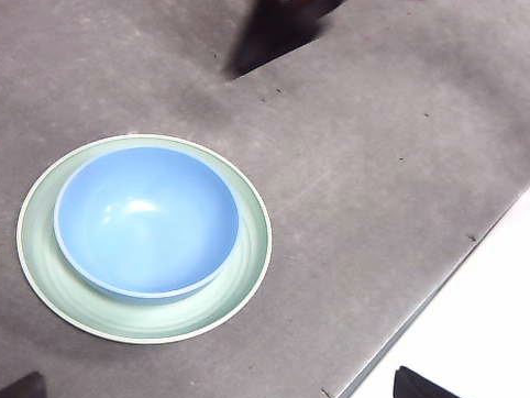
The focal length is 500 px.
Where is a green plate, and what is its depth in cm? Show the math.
Pixel: (105, 317)
Endpoints: (17, 239), (271, 239)
Apparent size = 271 - 17 = 254 px
Actual size ≈ 20.1 cm
Distance = focal length · actual size / apparent size = 500 · 20.1 / 254 = 39.6 cm
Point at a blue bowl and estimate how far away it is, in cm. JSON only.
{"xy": [145, 216], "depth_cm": 42.6}
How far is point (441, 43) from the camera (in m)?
0.624
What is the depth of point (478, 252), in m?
0.464
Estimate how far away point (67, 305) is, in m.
0.371
